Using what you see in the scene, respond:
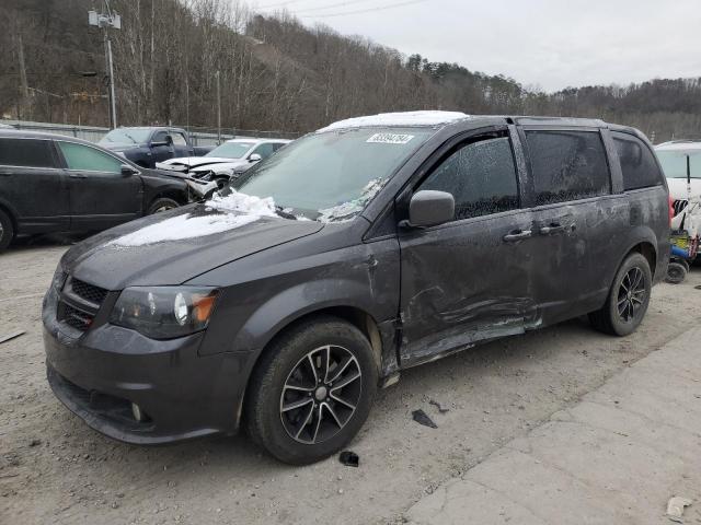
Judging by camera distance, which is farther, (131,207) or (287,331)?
(131,207)

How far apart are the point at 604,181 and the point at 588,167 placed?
0.68ft

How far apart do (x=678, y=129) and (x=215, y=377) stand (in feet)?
215

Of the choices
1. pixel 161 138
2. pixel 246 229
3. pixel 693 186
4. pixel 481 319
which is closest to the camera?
pixel 246 229

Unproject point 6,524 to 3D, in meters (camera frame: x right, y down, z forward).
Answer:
(-1.53, 1.16, 2.52)

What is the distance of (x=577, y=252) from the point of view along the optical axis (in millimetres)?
4262

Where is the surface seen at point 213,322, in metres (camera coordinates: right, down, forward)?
(-0.62, 0.27, 2.58)

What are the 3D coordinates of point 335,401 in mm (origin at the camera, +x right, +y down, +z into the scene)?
(-80, 753, 3055)

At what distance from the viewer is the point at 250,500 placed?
8.86 feet

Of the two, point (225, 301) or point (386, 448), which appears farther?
point (386, 448)

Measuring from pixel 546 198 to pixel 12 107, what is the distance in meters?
56.2

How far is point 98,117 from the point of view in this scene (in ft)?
182

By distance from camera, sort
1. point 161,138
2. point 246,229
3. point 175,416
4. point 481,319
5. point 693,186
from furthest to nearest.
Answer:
point 161,138
point 693,186
point 481,319
point 246,229
point 175,416

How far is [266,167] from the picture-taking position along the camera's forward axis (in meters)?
4.28

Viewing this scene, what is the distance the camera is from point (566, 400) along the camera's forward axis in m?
3.78

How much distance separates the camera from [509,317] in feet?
12.8

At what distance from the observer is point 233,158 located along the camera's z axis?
14188mm

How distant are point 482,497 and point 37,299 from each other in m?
4.91

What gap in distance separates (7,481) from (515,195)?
3.40 m

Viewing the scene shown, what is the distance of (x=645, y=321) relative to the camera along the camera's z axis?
5551 mm

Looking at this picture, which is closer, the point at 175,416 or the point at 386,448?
the point at 175,416

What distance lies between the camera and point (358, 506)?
2.67 metres

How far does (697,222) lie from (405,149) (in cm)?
601
